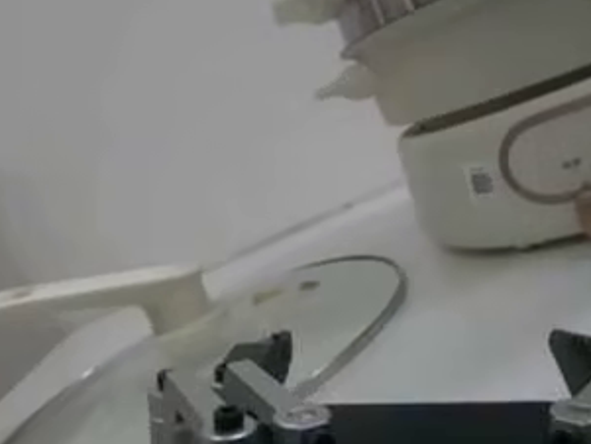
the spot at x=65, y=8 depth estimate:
79.5 centimetres
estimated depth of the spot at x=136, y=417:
40.1 centimetres
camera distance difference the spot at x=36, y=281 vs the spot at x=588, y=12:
53.6 centimetres
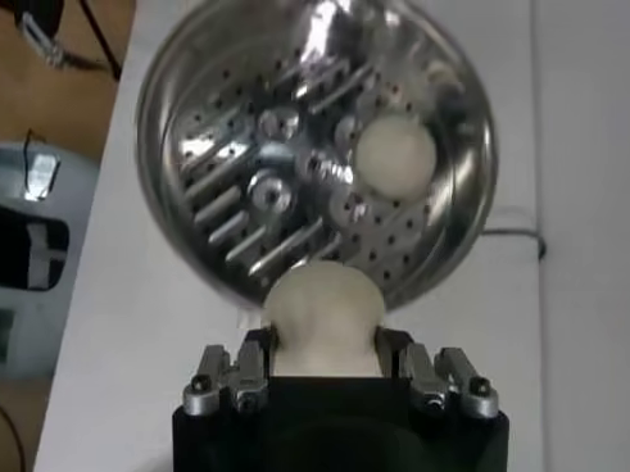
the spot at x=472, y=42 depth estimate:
65.6 centimetres
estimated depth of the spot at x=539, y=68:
66.0 centimetres
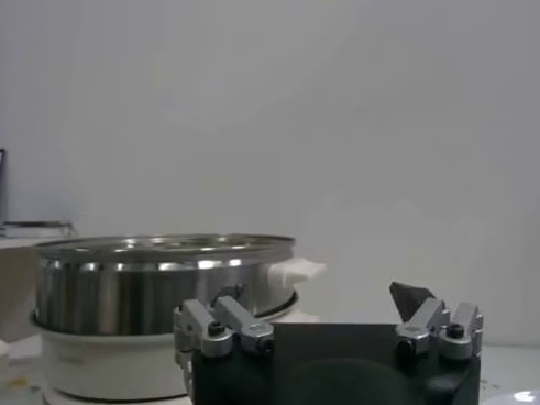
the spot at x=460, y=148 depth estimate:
65.5 centimetres
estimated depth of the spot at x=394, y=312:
68.7 centimetres
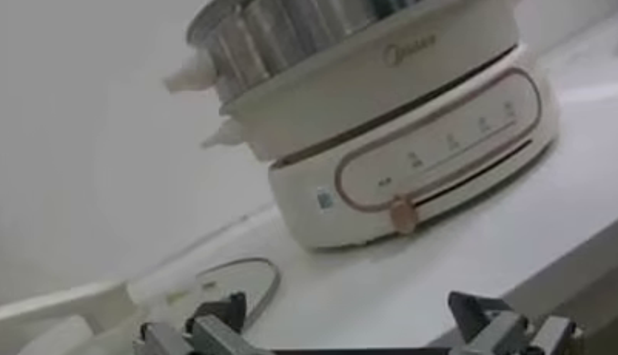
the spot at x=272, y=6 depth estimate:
37.9 centimetres
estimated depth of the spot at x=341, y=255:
43.0 centimetres
